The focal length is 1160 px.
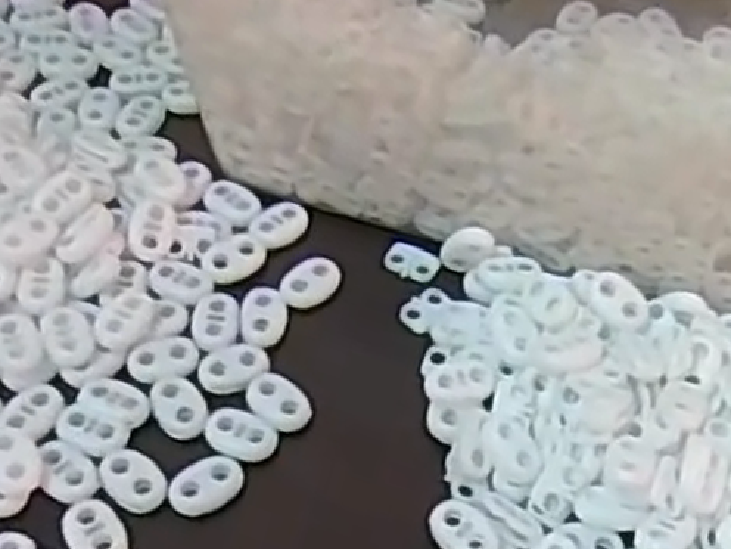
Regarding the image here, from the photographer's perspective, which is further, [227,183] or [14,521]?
[227,183]

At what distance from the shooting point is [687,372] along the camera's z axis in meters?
0.36

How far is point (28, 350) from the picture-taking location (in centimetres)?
36.9

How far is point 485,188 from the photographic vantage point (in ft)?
1.25

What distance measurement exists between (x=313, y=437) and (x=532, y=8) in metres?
0.24

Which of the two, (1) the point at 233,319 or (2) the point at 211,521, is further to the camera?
(1) the point at 233,319

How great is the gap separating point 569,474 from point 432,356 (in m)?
0.06

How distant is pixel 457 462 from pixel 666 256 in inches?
3.88

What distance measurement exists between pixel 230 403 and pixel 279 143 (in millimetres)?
96

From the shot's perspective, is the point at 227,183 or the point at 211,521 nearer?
the point at 211,521

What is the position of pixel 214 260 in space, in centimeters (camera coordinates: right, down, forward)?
(-5.1, -0.5, 40.2)

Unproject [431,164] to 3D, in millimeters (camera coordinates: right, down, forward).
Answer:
(22, -36, 389)

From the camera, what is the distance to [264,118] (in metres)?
0.40

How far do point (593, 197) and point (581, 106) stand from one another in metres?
0.03

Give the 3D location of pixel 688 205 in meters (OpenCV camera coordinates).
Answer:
(0.100, -0.021, 0.356)

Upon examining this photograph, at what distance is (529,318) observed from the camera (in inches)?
14.83

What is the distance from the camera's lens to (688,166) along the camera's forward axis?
345 mm

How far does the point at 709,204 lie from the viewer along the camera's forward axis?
35.2cm

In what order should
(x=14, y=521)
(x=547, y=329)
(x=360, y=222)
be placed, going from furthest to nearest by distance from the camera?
(x=360, y=222), (x=547, y=329), (x=14, y=521)

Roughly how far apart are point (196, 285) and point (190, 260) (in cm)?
1.0

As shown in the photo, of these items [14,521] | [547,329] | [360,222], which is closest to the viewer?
[14,521]

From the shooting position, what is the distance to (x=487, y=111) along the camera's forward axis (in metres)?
0.35

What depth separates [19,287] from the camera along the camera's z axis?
1.251ft
